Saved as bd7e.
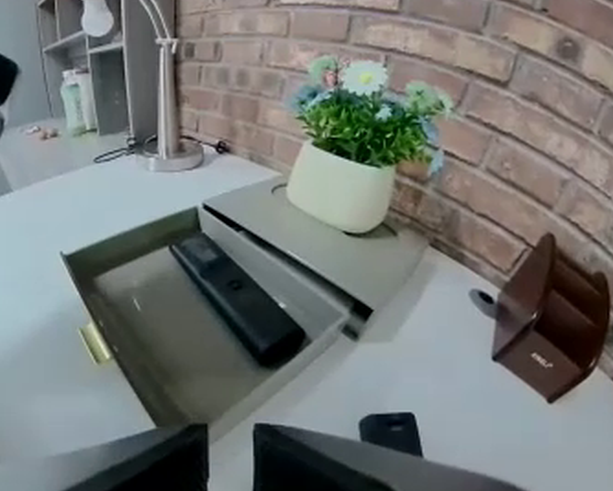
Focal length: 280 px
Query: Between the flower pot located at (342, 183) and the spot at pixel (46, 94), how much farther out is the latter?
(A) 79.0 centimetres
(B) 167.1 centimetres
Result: A
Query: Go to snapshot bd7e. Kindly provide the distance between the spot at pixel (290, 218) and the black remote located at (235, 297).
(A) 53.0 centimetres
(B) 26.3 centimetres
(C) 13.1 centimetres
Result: C
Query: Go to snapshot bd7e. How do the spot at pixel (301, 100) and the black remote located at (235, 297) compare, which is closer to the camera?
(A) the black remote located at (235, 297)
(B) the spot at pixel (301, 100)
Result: A
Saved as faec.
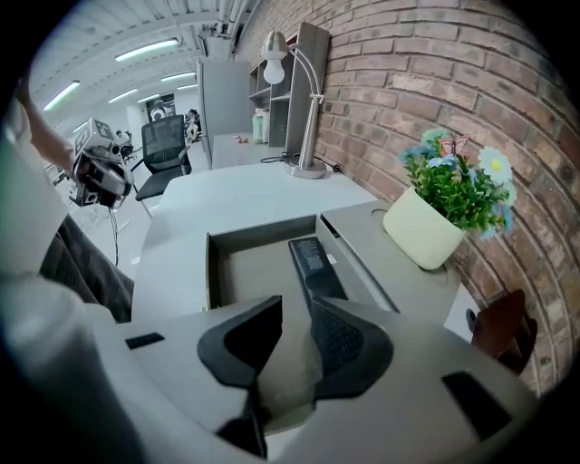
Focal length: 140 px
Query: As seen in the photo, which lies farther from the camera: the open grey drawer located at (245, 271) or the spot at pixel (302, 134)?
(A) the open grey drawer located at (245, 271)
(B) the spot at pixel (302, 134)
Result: B
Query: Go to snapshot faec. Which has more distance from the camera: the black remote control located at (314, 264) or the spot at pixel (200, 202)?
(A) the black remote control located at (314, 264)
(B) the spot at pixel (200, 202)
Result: B
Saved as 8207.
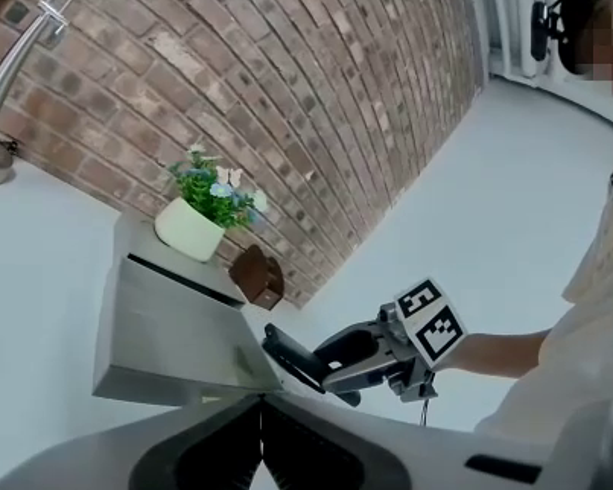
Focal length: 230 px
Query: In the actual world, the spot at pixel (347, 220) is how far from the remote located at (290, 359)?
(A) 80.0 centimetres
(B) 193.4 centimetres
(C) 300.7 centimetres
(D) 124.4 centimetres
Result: A
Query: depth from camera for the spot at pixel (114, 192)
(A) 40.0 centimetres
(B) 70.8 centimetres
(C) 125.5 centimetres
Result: A
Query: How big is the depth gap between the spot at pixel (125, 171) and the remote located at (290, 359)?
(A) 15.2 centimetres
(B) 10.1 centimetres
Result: A
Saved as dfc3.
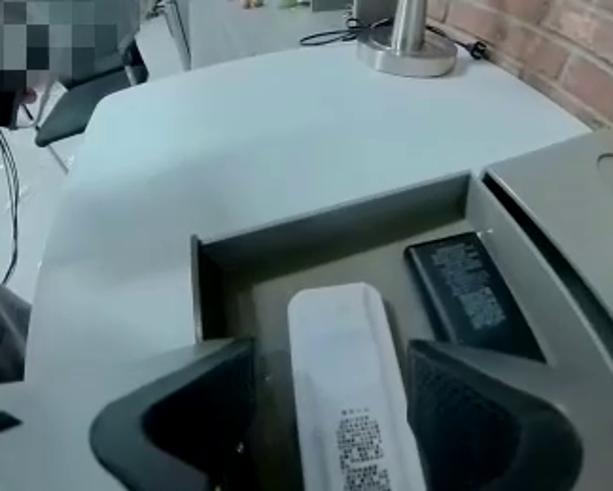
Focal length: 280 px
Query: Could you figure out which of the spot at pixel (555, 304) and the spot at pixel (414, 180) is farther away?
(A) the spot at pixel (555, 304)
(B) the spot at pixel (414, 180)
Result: B
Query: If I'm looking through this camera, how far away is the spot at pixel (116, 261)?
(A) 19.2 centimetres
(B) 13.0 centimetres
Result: A
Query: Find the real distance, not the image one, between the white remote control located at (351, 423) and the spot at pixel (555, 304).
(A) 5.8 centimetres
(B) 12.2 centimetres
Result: B
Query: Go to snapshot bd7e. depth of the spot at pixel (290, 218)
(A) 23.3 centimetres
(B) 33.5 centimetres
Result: B
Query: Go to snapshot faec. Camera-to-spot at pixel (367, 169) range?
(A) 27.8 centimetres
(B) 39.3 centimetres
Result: B
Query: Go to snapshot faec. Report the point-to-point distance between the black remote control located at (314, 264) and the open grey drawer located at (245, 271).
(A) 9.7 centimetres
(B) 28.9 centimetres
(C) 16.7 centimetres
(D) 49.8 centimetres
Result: A
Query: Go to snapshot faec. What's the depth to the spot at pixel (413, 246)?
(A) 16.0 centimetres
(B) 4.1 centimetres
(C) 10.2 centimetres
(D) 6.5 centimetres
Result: A
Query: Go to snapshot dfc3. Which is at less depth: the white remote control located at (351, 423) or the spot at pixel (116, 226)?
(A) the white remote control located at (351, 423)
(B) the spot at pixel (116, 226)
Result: A
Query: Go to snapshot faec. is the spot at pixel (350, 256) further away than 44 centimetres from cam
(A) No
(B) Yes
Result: A
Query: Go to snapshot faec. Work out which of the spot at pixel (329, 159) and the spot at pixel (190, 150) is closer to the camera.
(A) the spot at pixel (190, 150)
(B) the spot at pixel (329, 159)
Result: B
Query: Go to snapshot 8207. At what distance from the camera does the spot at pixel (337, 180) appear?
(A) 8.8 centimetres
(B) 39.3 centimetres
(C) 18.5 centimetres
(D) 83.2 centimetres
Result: D
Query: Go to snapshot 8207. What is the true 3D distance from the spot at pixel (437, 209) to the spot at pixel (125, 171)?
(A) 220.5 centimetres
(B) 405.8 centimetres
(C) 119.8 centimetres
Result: C
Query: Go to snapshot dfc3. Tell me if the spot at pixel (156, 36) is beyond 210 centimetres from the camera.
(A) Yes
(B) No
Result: A
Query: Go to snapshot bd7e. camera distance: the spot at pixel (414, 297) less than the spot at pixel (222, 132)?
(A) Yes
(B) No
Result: A
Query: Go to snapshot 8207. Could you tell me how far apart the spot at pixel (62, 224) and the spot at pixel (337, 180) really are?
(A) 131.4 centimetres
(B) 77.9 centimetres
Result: B
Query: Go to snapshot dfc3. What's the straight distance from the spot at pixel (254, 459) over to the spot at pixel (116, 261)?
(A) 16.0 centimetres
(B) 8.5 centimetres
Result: A
